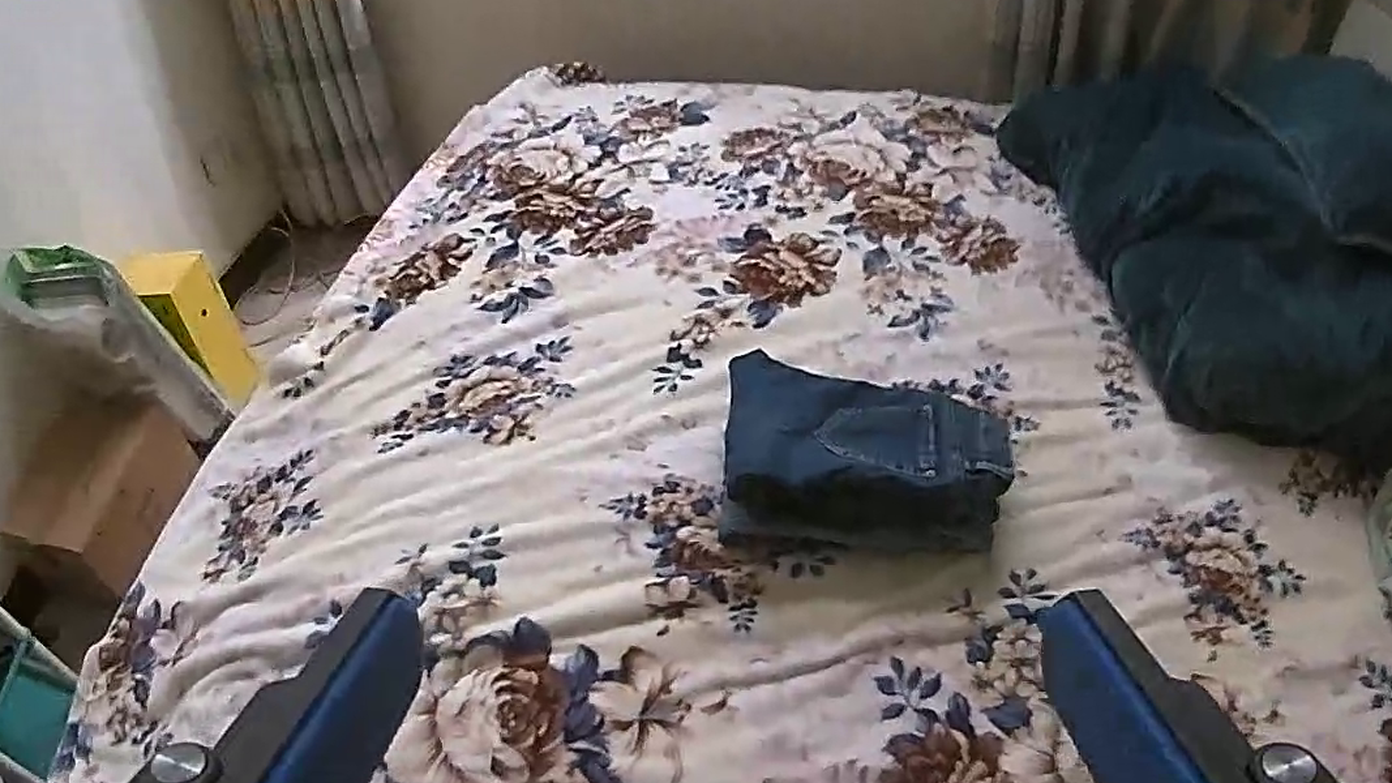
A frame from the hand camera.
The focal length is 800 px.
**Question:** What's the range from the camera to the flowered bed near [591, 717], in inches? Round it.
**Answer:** 26 inches

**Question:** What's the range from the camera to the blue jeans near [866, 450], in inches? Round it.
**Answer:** 30 inches

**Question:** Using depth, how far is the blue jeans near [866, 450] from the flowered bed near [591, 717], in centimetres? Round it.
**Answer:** 36 centimetres

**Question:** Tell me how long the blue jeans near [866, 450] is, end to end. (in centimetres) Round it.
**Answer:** 28 centimetres

